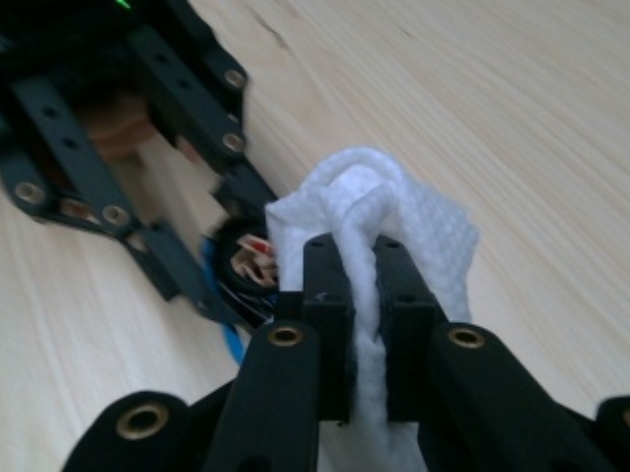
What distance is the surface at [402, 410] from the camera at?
0.078 meters
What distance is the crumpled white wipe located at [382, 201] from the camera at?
0.100 meters
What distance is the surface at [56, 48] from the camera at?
0.121 meters
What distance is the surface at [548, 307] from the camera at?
0.187 meters
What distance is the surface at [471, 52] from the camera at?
0.285 meters
